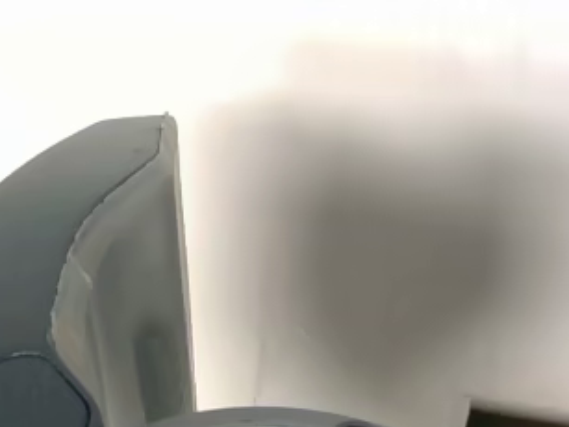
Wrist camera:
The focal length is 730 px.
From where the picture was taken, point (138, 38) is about 24cm away.
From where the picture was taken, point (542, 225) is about 26cm away.
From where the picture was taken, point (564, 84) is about 24cm away.
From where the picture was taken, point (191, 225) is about 27cm away.
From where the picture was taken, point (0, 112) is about 26cm away.
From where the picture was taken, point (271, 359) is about 29cm away.
